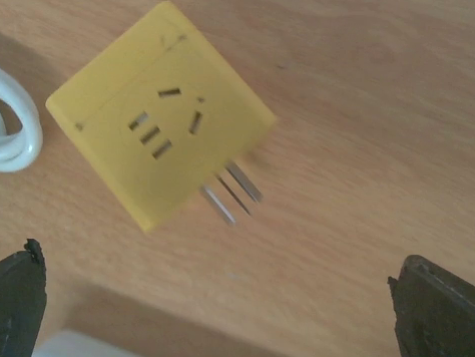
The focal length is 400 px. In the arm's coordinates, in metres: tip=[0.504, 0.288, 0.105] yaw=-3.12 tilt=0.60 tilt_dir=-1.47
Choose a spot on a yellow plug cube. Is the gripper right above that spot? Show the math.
Yellow plug cube: at (161, 114)
Where the gripper would land: (230, 236)
Error right in the image ≈ -0.021 m
Error up in the image ≈ 0.046 m
Image right, in the arm's axes = (cos(yaw), sin(yaw)) = (cos(-3.12), sin(-3.12)) = (-1.000, -0.022)
Image up, in the arm's axes = (-sin(yaw), cos(yaw)) = (0.022, -1.000)
Move = error right × image right + error up × image up = -0.021 × (-1.000, -0.022) + 0.046 × (0.022, -1.000) = (0.022, -0.046) m
Goal = tip + move = (0.504, 0.288) + (0.022, -0.046) = (0.526, 0.242) m
Distance to move = √(0.022² + (-0.046)²) = 0.051 m
Lined up (within 0.02 m)? 0.051 ≥ 0.02, so no
